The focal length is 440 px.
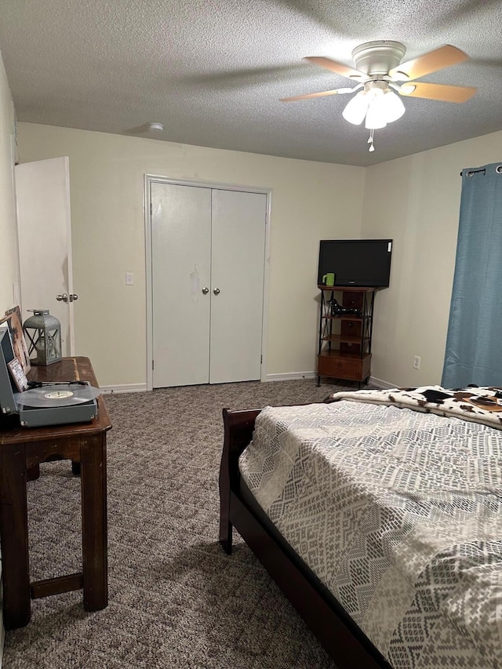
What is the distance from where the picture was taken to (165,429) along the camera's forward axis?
11.0 ft

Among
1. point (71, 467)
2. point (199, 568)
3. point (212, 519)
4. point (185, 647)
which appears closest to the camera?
point (185, 647)

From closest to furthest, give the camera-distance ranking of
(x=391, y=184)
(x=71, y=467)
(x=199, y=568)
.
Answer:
(x=199, y=568), (x=71, y=467), (x=391, y=184)

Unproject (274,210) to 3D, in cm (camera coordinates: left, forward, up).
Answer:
(-24, 456, 127)

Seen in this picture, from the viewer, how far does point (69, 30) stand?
210 cm

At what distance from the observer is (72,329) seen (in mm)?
3137

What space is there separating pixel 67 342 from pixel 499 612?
297 cm

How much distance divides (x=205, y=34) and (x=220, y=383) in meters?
3.20

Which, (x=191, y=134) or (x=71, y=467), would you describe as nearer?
(x=71, y=467)

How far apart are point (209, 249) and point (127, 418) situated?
1.81m

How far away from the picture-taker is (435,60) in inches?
74.5

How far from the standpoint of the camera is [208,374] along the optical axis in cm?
459

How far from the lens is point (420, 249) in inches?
164

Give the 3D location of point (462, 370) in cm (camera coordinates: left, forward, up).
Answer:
(-172, 362, -29)

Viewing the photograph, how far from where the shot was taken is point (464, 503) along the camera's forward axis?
3.84 ft

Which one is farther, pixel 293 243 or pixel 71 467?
pixel 293 243

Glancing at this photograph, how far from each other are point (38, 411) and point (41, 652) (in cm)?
77

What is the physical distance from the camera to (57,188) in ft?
9.77

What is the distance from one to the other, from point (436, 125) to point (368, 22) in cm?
161

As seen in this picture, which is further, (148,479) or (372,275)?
(372,275)

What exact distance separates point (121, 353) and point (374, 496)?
3401 millimetres

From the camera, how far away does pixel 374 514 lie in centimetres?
113

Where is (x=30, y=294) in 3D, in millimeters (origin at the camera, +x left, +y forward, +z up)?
(1535, 3092, 278)
